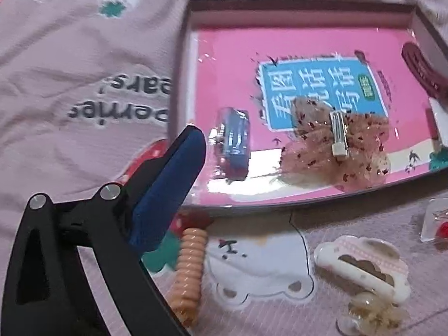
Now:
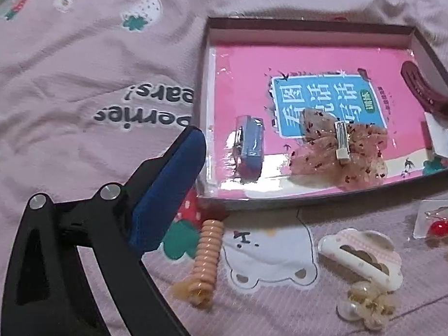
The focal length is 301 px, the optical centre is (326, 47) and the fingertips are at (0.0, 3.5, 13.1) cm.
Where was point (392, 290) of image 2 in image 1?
[398, 303]
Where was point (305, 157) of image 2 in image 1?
[296, 153]
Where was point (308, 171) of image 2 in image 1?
[300, 168]
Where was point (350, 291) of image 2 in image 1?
[351, 304]
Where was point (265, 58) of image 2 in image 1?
[251, 41]
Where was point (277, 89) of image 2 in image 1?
[265, 76]
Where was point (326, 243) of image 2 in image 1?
[322, 253]
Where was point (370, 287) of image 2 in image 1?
[374, 300]
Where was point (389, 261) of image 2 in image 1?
[394, 270]
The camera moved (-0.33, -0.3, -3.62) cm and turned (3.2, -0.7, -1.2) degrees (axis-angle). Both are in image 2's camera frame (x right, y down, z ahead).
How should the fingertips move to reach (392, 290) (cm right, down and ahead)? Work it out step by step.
In image 1: (398, 303)
Lens distortion: too large to triangulate
Estimated depth ≈ 17.3 cm
Right of the camera ≈ 5.2 cm
Down from the camera ≈ 19.0 cm
From the fingertips = (right, down, depth) − fingertips = (5.2, 19.0, 17.3) − (0.0, 3.5, 13.1) = (5.2, 15.5, 4.2) cm
Between the fingers? no
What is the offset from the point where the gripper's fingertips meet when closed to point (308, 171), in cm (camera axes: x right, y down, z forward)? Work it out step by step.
In image 1: (300, 168)
Lens distortion: small
With the camera's turn undone = (300, 168) rotated by (-3.2, 0.7, 1.2) degrees = (300, 187)
Shift in y = 187 − 171 = 16 px
Pixels from centre = 187 − 47 = 140 px
Depth = (focal length × move down − pixels from centre × move ahead) / shift = (301 × (-0.3) − 140 × (-3.62)) / 16 = (-90.3 − (-506.8)) / 16 = 416.5 / 16 = 26.0 cm
Right of the camera ≈ -1.7 cm
Down from the camera ≈ 11.4 cm
From the fingertips = (right, down, depth) − fingertips = (-1.7, 11.4, 26.0) − (0.0, 3.5, 13.1) = (-1.7, 7.9, 12.9) cm
Between the fingers? no
